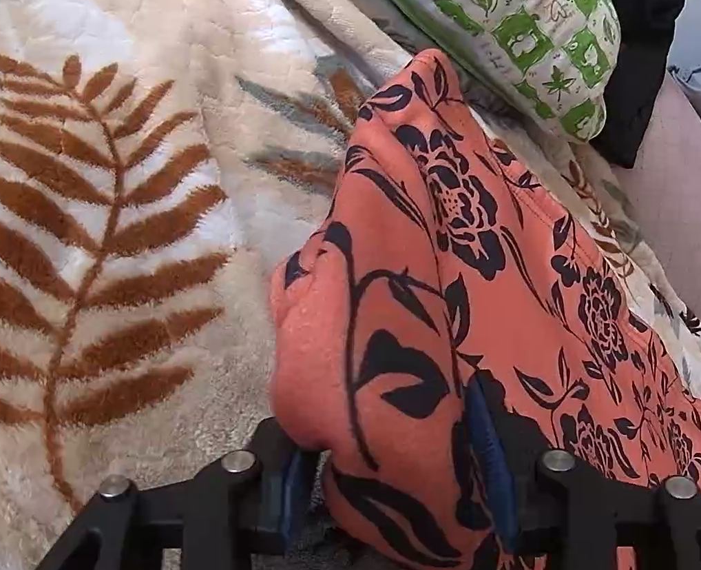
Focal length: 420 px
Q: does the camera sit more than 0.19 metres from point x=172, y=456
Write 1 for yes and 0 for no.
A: 0
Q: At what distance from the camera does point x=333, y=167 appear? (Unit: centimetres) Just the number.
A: 20.0
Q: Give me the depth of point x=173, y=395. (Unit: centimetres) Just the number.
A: 11.5
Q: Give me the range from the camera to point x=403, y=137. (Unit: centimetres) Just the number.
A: 17.1
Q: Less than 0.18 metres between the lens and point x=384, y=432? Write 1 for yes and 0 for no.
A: 1
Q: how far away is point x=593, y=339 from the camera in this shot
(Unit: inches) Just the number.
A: 9.5
